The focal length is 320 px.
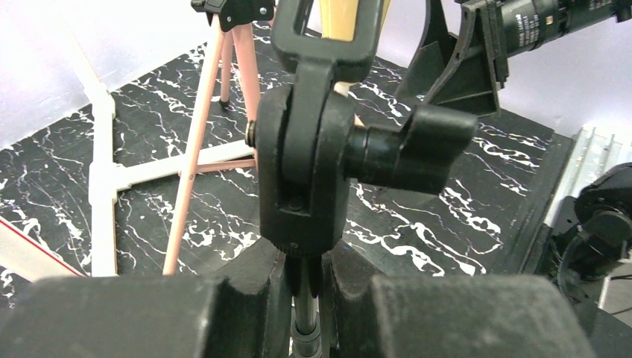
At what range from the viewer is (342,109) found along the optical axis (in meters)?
0.071

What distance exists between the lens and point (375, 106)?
0.602 metres

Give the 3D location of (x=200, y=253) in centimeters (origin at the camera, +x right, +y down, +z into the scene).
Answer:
(-14.3, 9.2, 41.7)

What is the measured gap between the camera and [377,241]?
1.420 feet

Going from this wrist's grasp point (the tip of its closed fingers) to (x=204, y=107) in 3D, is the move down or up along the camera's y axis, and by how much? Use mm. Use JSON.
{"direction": "up", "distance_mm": 89}

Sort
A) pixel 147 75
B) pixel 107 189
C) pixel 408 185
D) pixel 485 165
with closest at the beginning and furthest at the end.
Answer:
1. pixel 408 185
2. pixel 107 189
3. pixel 485 165
4. pixel 147 75

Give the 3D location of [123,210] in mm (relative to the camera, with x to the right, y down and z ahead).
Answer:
(-266, 41, 455)

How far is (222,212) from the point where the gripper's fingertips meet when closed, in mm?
331

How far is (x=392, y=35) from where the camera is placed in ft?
2.248

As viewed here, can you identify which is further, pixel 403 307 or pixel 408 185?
pixel 408 185

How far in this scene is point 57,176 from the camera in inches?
19.31

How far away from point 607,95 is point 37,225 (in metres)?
0.894

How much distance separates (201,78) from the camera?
0.296m

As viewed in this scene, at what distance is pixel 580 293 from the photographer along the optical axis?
385 mm

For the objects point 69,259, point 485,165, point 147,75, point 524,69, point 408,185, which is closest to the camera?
point 408,185

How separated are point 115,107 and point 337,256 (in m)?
0.637

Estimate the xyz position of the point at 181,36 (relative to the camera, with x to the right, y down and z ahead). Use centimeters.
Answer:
(-27.6, -31.3, 68.7)

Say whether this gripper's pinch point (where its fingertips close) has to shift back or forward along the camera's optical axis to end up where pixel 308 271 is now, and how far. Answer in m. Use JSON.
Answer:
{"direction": "back", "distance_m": 0.048}

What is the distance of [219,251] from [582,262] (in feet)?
1.463

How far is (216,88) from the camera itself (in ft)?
2.060

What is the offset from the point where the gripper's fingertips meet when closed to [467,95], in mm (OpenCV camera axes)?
(149, -99, 149)

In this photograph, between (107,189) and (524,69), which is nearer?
(107,189)

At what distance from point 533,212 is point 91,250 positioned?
2.021 ft

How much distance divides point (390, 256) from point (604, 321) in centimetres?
25.3

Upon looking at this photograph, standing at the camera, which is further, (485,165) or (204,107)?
(485,165)

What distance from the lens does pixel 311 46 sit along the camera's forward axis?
0.078 meters
